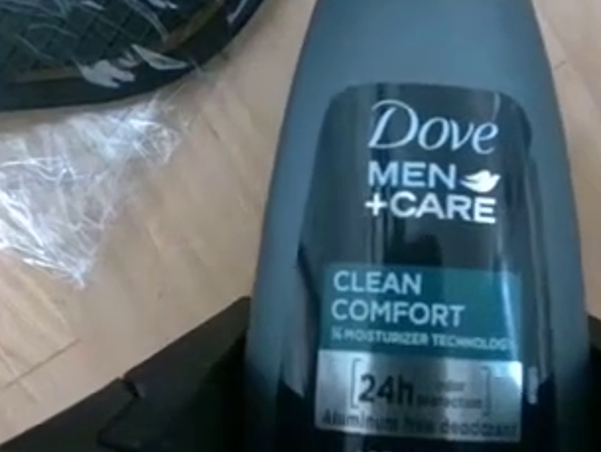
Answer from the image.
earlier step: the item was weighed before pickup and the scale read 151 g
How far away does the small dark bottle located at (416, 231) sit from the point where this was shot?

7.4 cm

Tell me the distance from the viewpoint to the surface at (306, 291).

7.8 cm

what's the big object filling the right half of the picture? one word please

bottle

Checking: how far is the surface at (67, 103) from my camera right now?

10.1 cm

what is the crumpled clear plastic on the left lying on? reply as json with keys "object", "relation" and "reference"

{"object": "clear plastic", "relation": "on", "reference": "light wooden surface"}

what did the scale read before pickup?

it read 151 g

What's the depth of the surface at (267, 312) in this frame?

8.2 cm

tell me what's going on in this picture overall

a dark grey dove men+care clean comfort bottle is seen up close, with black gripper parts along the bottom edge. behind it is a light wood-look surface with some crumpled clear plastic, and a dark object with a curved rim and a grid-like texture sits in the top left corner.

